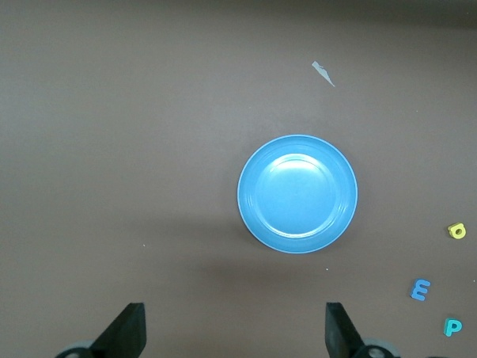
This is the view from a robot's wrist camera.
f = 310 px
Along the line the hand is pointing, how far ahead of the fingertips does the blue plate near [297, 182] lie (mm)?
About 365mm along the axis.
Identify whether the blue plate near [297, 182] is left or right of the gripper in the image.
right
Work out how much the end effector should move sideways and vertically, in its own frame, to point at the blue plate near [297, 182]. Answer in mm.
The gripper should go 81mm right and 49mm up.
